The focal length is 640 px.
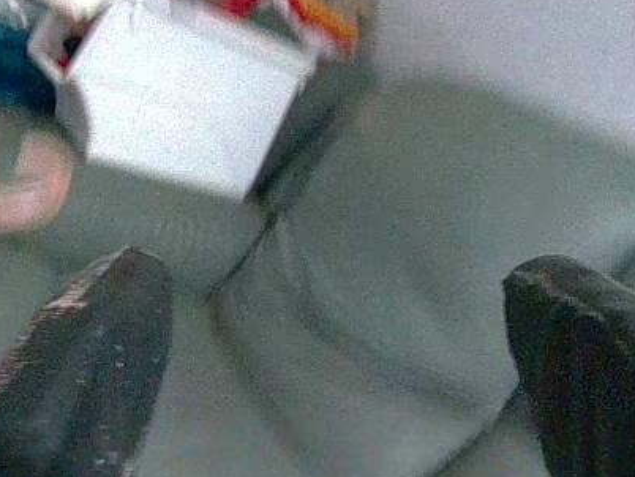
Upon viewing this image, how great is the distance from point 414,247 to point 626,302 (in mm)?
781

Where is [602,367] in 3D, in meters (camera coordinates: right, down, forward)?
(0.033, 0.015, 0.075)

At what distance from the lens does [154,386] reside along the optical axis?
92 mm

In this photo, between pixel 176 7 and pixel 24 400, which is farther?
pixel 176 7

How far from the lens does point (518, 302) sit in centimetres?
9.8

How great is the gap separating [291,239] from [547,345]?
896 millimetres

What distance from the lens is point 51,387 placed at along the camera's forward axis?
63 mm

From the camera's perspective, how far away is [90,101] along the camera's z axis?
3.203 feet

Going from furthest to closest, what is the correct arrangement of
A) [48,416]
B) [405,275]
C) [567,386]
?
[405,275] → [567,386] → [48,416]

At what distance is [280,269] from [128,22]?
0.444m

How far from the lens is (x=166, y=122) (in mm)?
1050

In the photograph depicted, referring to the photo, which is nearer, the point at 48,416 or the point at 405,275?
the point at 48,416

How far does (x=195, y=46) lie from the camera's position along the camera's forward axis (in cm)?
102.2

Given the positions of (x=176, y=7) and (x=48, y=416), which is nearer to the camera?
(x=48, y=416)

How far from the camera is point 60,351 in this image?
0.066 metres

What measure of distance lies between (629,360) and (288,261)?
0.889 meters

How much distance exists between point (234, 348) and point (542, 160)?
0.499 metres

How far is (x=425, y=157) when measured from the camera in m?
0.904

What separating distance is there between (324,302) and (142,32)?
504 millimetres

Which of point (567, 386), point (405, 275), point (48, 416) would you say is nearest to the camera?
point (48, 416)

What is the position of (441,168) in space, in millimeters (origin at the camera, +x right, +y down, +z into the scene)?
(168, -96, 881)

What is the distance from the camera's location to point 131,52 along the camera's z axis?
97.7 cm

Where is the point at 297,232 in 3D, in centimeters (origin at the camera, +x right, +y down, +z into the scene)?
(-3.2, -0.8, 97.8)
